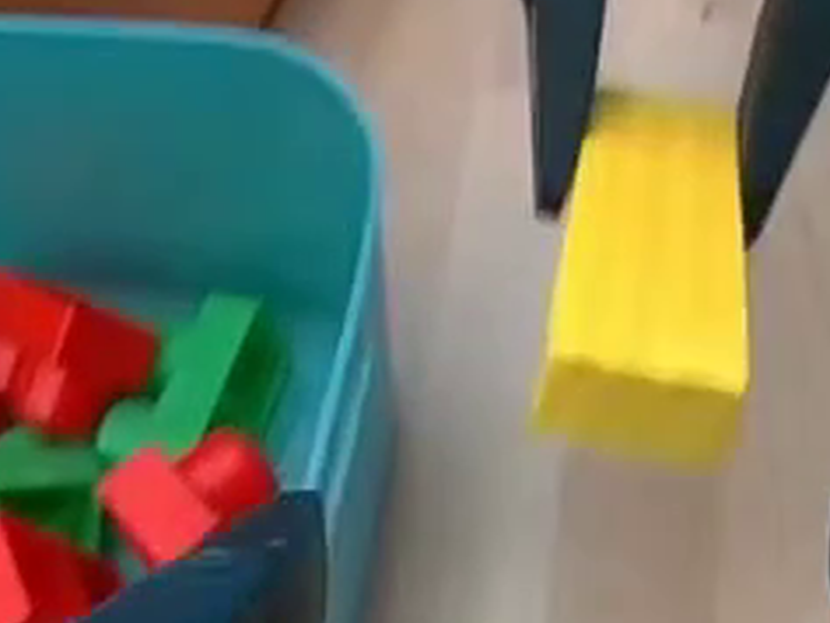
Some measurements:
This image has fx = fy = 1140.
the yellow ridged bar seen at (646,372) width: 0.023 m
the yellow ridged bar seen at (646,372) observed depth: 0.127 m
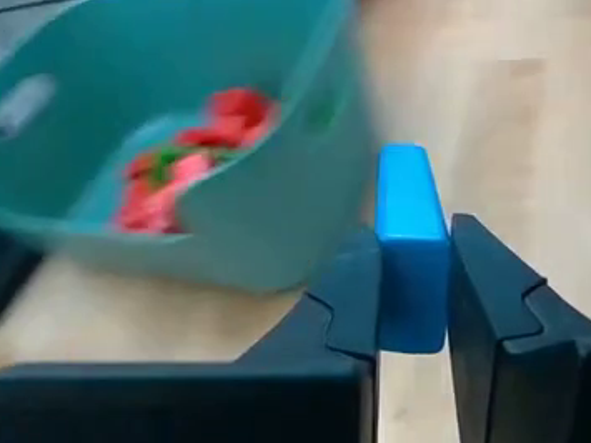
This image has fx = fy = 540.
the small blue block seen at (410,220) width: 0.012 m
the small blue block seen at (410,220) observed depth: 0.102 m
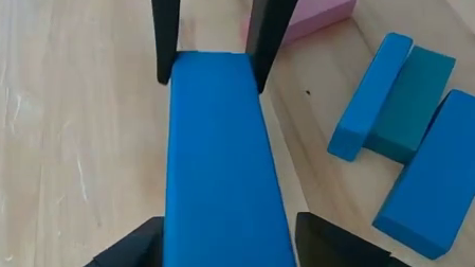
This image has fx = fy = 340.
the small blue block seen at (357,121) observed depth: 0.169 m
